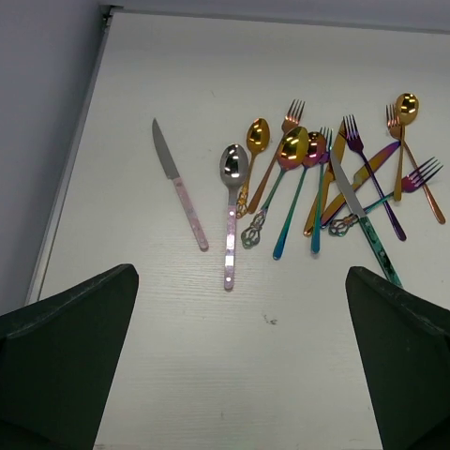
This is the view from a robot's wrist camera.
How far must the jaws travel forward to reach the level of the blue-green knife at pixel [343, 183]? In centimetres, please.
The blue-green knife at pixel [343, 183]: 31 centimetres.
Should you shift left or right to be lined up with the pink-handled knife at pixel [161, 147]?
Hmm, left.
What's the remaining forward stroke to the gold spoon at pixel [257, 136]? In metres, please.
It's 0.37 metres.
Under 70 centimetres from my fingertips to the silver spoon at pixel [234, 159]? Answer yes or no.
Yes.
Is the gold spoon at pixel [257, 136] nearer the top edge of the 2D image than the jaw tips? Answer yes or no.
Yes.
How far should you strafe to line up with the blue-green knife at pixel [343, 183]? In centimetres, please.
That's 13 centimetres right.
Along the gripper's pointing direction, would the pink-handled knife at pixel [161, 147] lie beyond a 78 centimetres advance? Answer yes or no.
No.
